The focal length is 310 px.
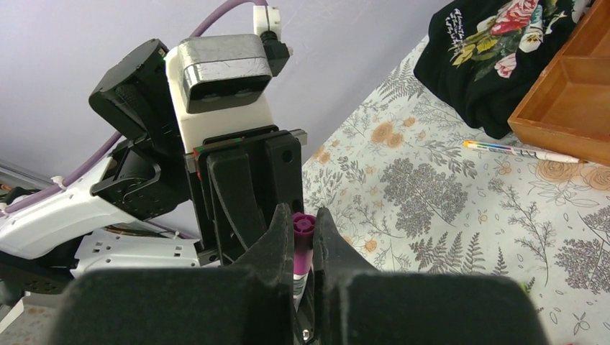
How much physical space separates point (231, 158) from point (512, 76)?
0.361 meters

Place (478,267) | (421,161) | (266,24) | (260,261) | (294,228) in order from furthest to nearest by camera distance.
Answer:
(421,161)
(478,267)
(266,24)
(294,228)
(260,261)

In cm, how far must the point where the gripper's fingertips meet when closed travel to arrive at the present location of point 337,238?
4.9

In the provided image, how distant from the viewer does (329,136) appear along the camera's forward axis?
74.1 centimetres

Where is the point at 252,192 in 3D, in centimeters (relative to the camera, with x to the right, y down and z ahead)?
(-3.2, 0.9, 18.2)

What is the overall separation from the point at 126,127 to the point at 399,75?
51.6cm

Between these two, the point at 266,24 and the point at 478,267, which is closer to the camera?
the point at 266,24

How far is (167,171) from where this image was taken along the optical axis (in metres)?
0.266

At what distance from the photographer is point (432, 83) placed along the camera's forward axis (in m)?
0.506

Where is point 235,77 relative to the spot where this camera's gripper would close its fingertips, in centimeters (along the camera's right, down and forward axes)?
(-3.4, -6.5, 0.1)

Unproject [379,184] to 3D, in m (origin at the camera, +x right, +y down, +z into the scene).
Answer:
(0.118, 0.013, 0.513)

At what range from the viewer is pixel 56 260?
0.391 metres

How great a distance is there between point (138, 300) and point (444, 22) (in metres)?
0.605

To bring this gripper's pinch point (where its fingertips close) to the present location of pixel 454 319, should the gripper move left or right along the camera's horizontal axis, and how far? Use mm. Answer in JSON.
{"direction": "right", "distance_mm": 16}

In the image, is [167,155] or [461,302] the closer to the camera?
[461,302]

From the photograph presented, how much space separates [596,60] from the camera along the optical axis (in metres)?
0.316

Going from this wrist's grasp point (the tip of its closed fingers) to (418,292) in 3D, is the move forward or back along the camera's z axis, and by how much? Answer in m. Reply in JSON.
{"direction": "back", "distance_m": 0.116}

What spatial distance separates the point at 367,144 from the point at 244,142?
425mm

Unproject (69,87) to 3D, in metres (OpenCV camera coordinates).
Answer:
(-0.419, -0.157, 0.542)

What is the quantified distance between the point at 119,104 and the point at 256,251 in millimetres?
183

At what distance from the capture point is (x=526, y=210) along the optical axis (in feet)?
1.111

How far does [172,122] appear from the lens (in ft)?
0.751

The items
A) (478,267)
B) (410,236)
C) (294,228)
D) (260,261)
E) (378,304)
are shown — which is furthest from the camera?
(410,236)

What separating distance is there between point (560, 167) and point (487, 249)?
0.116m

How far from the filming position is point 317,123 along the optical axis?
716 millimetres

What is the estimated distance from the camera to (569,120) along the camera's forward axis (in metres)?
0.346

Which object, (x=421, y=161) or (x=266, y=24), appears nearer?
(x=266, y=24)
